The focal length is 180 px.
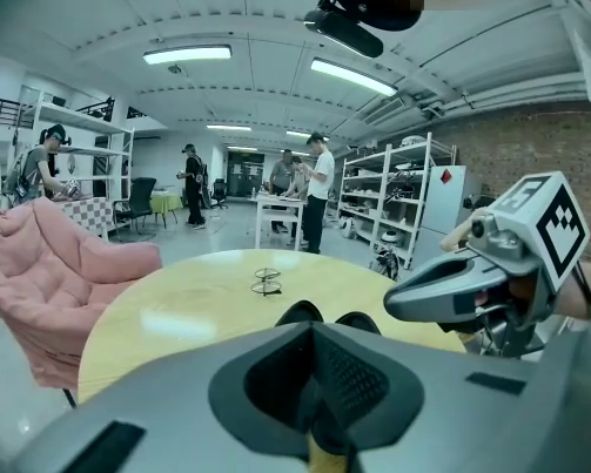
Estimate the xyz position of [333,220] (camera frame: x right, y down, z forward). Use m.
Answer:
(1.077, -0.477, 4.999)

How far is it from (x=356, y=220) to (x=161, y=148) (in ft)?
20.902

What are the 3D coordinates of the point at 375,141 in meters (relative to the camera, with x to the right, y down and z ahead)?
(1.716, -2.098, 3.372)

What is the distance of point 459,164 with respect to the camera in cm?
196.1

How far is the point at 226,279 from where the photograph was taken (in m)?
0.368

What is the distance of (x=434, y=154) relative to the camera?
221.1 centimetres

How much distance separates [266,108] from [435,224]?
174.28 inches

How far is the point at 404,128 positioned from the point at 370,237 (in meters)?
2.449

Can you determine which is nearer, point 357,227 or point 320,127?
point 357,227

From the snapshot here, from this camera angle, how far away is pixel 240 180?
18.853 feet

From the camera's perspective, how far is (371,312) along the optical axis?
0.299 m

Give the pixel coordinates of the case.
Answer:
(301, 316)

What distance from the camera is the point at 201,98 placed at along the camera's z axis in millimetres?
3190

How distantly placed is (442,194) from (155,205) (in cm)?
463.9

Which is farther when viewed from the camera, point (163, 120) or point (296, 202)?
point (163, 120)

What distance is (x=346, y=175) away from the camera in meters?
4.788

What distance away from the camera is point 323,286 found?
381 millimetres

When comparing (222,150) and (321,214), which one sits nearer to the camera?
(321,214)

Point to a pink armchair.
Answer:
(41, 278)
